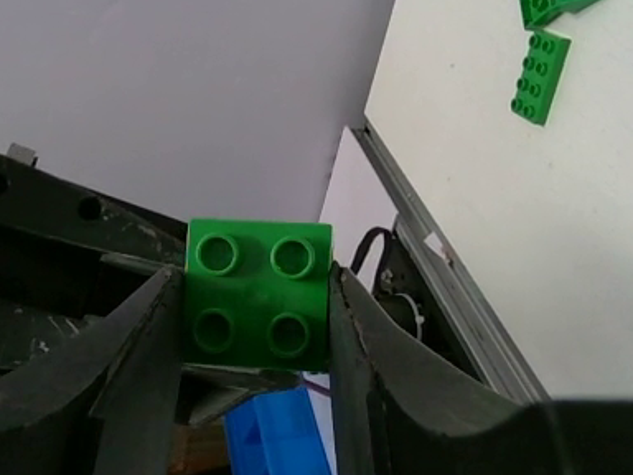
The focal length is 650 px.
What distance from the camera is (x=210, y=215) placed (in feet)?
2.938

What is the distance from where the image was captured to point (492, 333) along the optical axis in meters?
0.553

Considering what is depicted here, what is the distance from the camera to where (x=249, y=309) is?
0.452 ft

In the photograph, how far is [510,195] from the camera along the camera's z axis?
0.526 metres

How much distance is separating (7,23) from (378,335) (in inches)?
27.35

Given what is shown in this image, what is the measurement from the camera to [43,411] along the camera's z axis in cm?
6.6

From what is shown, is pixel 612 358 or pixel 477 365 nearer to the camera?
pixel 612 358

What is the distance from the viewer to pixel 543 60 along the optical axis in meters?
0.467

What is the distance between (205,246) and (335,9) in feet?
2.166

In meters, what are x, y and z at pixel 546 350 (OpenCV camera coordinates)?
(0.169, 0.083, 0.486)

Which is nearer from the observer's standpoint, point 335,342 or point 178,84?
point 335,342

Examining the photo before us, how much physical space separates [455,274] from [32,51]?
19.93 inches

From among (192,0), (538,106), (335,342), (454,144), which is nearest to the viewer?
(335,342)

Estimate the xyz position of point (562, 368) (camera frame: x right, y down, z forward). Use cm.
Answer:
(17.4, 9.2, 46.9)

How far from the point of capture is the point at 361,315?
0.110 m

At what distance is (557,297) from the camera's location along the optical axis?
47.3cm

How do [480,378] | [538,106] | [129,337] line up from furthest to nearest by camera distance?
[480,378]
[538,106]
[129,337]

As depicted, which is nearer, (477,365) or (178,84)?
(477,365)

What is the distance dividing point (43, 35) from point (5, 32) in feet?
0.126

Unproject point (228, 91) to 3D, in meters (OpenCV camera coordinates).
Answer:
(-0.108, -0.178, 0.777)

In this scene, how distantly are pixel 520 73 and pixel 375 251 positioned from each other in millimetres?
310

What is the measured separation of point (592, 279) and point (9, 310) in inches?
14.56

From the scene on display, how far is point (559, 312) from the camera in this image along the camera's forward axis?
472 mm
